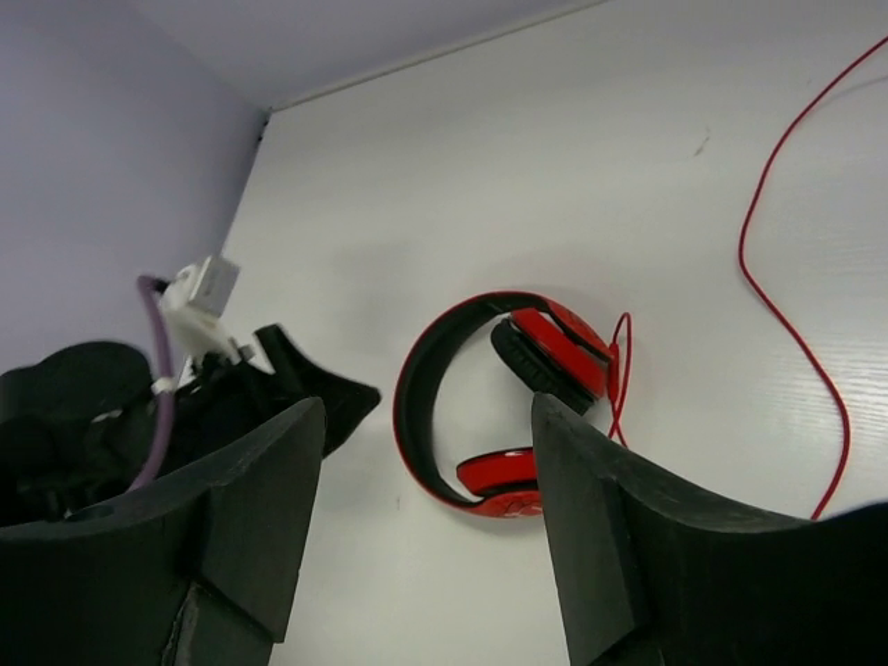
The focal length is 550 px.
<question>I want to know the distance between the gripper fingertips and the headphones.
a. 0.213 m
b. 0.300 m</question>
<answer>a. 0.213 m</answer>
